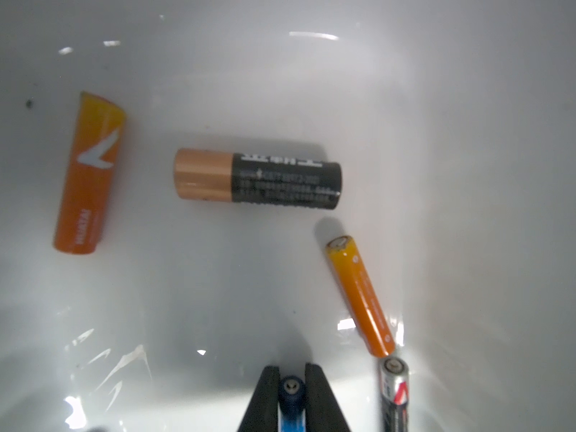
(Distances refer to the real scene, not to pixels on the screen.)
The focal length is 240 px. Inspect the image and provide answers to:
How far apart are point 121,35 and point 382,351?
12.3 centimetres

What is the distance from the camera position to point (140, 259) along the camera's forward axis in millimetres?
80

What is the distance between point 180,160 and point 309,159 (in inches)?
1.51

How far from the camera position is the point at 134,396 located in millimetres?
88

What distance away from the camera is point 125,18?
70 mm

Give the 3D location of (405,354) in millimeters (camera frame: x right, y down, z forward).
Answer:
(48, 52, 94)

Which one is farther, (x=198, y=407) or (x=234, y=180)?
(x=198, y=407)

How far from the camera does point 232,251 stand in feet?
0.269

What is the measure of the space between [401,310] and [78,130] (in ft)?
0.389

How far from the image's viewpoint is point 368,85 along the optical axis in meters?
0.076

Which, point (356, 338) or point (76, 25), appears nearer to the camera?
point (76, 25)

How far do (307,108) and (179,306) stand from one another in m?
0.075

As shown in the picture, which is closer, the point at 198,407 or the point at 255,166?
the point at 255,166

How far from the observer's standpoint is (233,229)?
81 mm

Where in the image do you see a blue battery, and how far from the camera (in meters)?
(291, 394), 0.080 meters

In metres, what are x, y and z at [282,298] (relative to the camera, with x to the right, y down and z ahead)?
(-0.002, 0.028, 0.086)

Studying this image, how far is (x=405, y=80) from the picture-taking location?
76 millimetres

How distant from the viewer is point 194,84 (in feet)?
0.241
